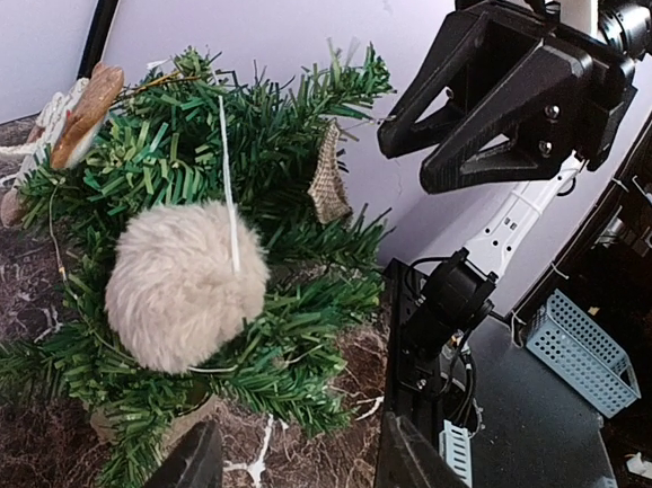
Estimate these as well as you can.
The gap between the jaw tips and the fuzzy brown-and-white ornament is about 5cm.
